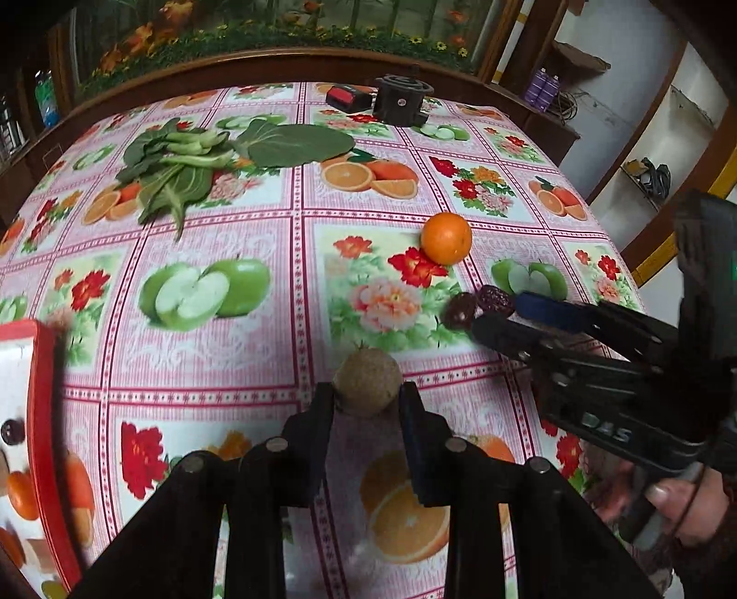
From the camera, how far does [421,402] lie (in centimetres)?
10.3

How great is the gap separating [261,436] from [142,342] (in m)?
0.088

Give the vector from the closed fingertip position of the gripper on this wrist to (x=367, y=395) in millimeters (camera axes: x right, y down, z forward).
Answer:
(1, -4, -23)

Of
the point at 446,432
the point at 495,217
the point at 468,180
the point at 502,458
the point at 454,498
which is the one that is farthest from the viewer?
the point at 468,180

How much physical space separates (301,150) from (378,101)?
15.1 centimetres

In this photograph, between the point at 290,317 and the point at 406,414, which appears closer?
the point at 406,414

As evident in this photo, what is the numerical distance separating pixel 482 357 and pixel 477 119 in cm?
40.3

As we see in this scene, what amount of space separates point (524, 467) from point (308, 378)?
10.2cm

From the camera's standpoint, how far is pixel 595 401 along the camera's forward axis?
0.071m

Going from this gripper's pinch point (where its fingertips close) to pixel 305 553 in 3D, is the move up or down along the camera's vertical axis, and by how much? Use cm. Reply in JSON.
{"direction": "down", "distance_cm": 7.2}

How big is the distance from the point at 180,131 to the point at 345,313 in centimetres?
26.9

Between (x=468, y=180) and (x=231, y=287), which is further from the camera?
(x=468, y=180)

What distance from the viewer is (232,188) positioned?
7.42 inches

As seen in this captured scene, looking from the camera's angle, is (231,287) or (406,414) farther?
(231,287)

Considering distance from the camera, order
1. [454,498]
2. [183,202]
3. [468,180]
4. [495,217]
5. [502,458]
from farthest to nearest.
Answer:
[468,180], [495,217], [183,202], [502,458], [454,498]

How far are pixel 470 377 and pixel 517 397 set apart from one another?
0.116 feet

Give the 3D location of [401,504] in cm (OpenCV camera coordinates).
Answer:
(1.7, 8.9, 11.3)

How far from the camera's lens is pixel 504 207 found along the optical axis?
0.795 ft

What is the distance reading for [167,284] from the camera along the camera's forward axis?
0.465 ft

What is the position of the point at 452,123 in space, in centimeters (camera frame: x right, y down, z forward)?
(12.4, -27.7, 32.1)

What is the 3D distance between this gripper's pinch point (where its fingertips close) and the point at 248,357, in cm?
6.0

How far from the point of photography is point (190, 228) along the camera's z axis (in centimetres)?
16.4

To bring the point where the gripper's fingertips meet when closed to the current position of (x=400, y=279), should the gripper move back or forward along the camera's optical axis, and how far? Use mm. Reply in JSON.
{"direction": "forward", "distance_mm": 43}

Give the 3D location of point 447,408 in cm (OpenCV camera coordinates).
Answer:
(4.4, 4.8, 14.0)

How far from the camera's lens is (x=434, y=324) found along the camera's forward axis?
0.532ft

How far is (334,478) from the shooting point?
11.4cm

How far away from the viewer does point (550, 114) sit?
0.868 metres
